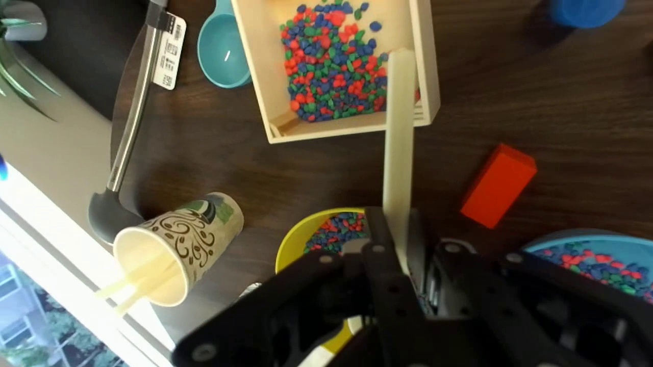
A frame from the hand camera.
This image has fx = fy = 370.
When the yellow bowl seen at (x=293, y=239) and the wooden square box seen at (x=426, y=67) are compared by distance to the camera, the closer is the wooden square box.
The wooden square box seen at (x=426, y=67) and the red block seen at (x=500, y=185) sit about 11 cm from each other.
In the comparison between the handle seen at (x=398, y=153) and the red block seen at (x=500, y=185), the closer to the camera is the handle.
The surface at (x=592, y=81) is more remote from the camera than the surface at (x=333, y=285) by 15 cm.
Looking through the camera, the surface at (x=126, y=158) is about 41 cm away.
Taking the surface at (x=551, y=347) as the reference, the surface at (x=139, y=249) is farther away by 28 cm.
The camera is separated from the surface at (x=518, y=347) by 8 cm.
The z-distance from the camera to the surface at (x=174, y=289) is 36 cm.
